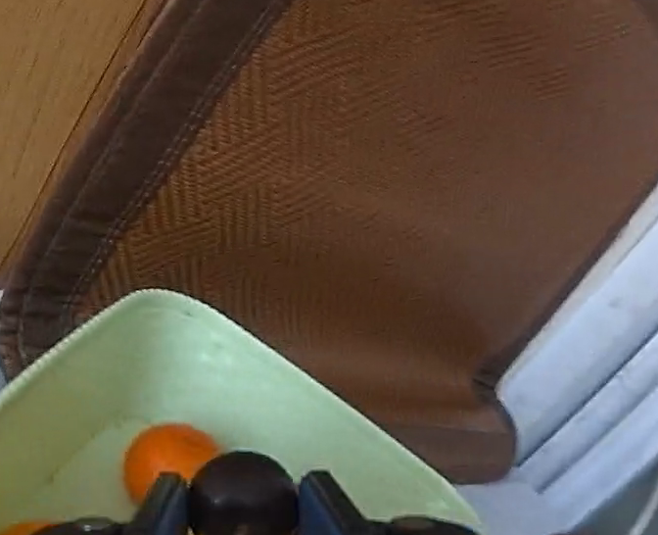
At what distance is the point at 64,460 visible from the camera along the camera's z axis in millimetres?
230

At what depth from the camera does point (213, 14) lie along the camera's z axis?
0.232 m

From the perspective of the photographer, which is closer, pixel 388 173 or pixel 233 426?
pixel 233 426

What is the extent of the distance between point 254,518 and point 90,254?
0.575 ft

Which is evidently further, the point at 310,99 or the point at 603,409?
the point at 603,409

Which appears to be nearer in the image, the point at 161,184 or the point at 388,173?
the point at 161,184

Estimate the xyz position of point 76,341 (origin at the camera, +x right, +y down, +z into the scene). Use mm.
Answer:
(-77, 22, 212)

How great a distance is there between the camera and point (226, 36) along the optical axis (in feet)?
0.788

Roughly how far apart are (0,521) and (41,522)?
16 mm

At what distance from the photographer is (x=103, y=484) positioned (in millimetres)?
237

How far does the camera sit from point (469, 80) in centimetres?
31.0

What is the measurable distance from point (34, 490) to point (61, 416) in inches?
1.03

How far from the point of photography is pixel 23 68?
22.4 cm

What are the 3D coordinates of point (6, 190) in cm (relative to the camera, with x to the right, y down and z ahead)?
(-12.0, -3.0, 25.3)

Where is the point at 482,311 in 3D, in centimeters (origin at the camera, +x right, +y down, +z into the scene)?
(9.8, 2.7, 45.7)

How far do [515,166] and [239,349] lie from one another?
0.182m

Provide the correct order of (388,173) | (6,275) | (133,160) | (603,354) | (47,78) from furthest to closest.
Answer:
(603,354), (388,173), (6,275), (133,160), (47,78)

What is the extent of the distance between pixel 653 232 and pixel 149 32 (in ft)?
1.435

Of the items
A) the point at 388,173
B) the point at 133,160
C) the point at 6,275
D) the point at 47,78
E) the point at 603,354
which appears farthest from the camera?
the point at 603,354

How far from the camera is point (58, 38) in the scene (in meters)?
0.224

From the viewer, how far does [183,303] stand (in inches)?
10.58

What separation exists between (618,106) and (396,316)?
6.78 inches

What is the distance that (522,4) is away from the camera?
283 mm
